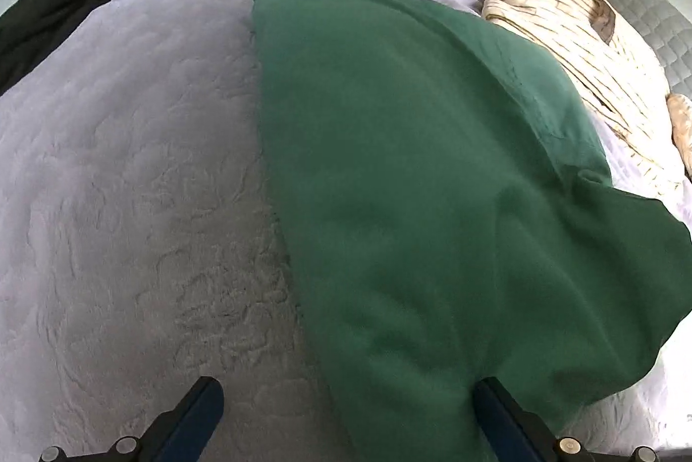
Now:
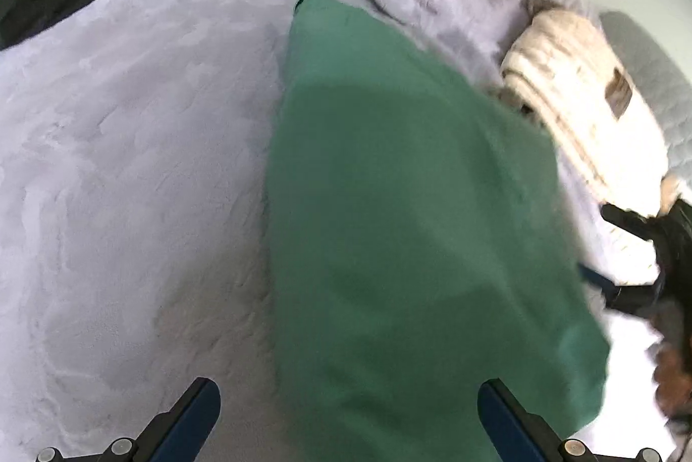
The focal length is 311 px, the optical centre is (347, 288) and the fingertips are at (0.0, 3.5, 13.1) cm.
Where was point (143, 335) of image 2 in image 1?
[166, 322]
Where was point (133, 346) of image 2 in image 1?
[156, 335]
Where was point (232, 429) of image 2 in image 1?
[276, 402]
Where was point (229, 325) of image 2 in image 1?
[258, 294]
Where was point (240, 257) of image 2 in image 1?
[259, 224]
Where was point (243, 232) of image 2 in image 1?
[258, 200]
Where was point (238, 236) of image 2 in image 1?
[254, 204]
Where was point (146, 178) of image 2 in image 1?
[148, 169]
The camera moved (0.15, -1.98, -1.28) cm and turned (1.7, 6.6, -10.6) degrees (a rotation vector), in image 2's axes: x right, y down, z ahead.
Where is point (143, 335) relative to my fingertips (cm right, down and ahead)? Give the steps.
Match in image 1: (166, 322)
Lens distortion: too large to triangulate
Depth by eye ≈ 12.1 cm
Right of the camera ≈ -9.5 cm
Down from the camera ≈ 2.2 cm
Offset = (right, down, depth) − fingertips = (-9.5, 2.2, 12.1) − (0.0, 3.5, 13.1) = (-9.5, -1.3, -1.0) cm
Would closing now pinch that exact spot? no
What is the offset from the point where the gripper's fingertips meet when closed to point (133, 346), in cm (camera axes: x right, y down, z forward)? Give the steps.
Match in image 1: (156, 335)
Lens distortion: too large to triangulate
Depth by eye ≈ 11.8 cm
Right of the camera ≈ -10.0 cm
Down from the camera ≈ 2.7 cm
Offset = (right, down, depth) − fingertips = (-10.0, 2.7, 11.8) − (0.0, 3.5, 13.1) = (-10.0, -0.8, -1.3) cm
Would closing now pinch that exact spot? no
